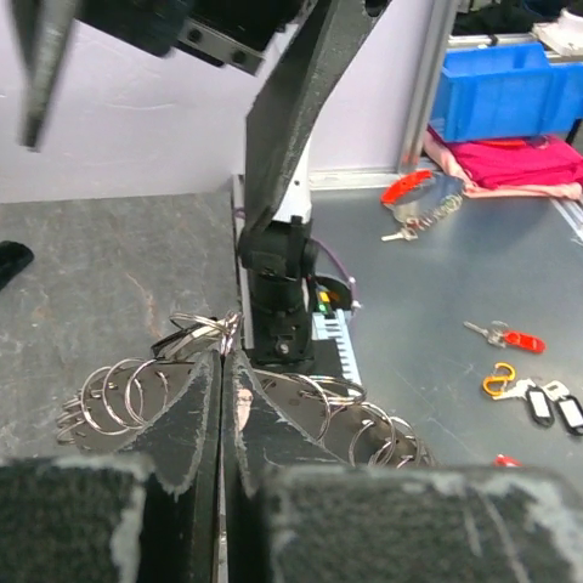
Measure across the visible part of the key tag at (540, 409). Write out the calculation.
Physical size ≈ 4.3 cm
Edges: (534, 388), (545, 427)
Size in pixels = sqrt((545 - 534)^2 + (427 - 388)^2) = 41 px
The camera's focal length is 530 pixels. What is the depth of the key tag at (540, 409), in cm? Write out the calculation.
Distance from the camera = focal length * physical size / size in pixels = 530 * 4.3 / 41 = 55.6 cm
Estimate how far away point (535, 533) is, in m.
0.031
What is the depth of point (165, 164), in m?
0.885
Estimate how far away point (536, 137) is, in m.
0.891
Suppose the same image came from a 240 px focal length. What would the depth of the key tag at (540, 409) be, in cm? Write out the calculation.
Distance from the camera = focal length * physical size / size in pixels = 240 * 4.3 / 41 = 25.2 cm
